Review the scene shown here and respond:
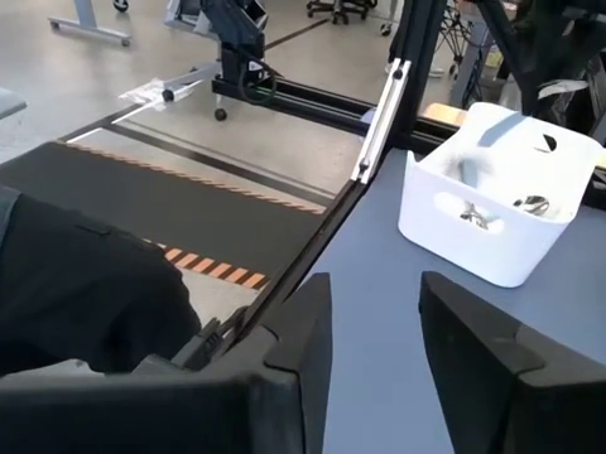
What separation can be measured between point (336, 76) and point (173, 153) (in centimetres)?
143.9

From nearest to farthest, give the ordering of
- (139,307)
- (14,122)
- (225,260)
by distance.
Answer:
1. (139,307)
2. (225,260)
3. (14,122)

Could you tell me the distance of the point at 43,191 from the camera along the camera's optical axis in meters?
1.774

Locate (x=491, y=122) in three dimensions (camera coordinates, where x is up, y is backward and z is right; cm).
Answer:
(11.6, -44.4, 21.1)

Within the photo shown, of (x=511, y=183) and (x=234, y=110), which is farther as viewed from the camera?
(x=234, y=110)

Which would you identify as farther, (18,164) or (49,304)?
(18,164)

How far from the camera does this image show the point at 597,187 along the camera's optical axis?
443 millimetres

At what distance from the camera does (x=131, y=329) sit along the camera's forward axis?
25.92 inches

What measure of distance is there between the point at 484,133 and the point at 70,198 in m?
1.739

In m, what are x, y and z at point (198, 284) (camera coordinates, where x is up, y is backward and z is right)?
(-0.195, -1.430, -0.350)

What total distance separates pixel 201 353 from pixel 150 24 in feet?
13.497

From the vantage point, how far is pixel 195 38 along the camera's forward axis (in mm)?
3471

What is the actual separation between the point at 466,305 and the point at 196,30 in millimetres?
2388

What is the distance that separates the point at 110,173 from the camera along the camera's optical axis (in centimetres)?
190.8

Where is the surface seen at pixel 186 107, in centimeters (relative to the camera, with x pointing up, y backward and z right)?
(70.6, -248.8, -68.5)

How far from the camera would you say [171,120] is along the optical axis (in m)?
2.346

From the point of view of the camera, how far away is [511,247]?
319 millimetres

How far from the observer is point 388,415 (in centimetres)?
25.2

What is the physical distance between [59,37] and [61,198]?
2169 mm

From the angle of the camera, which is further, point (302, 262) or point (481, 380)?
point (302, 262)

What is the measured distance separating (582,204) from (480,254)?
0.711 ft

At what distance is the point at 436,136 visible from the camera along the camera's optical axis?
0.529m

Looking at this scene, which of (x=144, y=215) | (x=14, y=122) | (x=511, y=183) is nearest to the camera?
(x=511, y=183)
